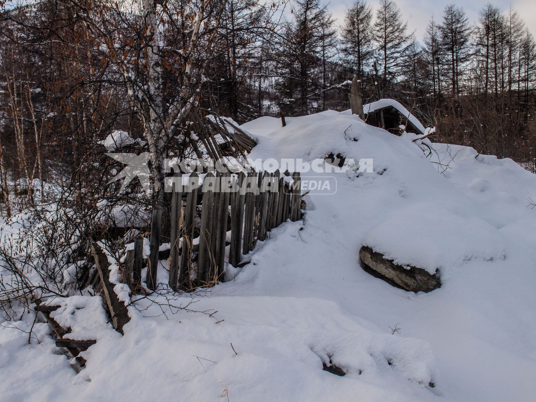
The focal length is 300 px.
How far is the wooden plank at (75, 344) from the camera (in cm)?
227.1
